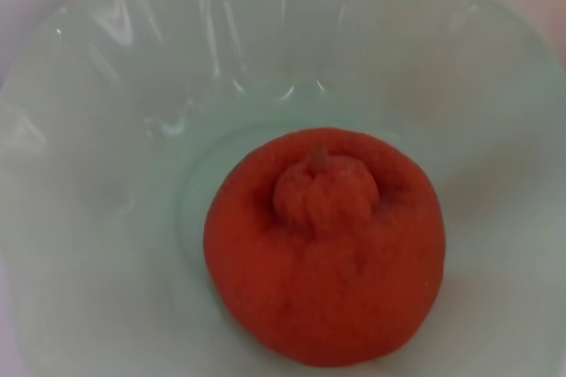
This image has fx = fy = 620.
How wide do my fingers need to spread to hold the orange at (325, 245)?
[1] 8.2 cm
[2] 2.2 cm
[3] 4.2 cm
[1] 8.2 cm
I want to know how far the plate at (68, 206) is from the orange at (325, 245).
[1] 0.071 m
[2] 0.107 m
[2] 0.107 m
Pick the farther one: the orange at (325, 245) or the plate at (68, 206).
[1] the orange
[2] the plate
[2] the plate
